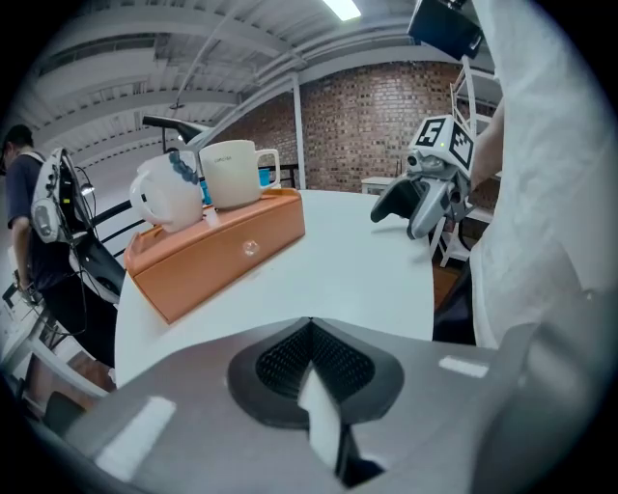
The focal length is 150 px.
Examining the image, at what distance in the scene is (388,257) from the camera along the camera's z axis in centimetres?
19.4

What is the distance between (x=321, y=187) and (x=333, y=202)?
2.122m

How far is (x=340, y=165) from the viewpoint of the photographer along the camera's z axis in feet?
6.763

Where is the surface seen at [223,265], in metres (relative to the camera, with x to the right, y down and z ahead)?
(-0.100, 0.022, 0.154)

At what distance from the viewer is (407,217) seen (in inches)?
9.61

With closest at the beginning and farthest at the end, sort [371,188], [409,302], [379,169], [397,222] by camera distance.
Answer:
1. [409,302]
2. [397,222]
3. [371,188]
4. [379,169]

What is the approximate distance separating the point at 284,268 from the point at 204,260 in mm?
96

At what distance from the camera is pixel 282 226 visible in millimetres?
219

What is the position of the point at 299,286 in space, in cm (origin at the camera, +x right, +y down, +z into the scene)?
(-1.1, 4.4, 15.9)

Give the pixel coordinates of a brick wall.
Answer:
(377, 117)

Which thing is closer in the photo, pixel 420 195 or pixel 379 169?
pixel 420 195

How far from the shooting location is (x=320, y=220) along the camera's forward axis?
337 millimetres

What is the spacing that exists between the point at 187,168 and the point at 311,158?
2.571m

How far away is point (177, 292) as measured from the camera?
0.114 metres

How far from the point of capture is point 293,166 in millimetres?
2351

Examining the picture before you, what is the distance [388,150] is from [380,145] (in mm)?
132

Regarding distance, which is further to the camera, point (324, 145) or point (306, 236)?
point (324, 145)

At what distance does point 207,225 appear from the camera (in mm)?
148
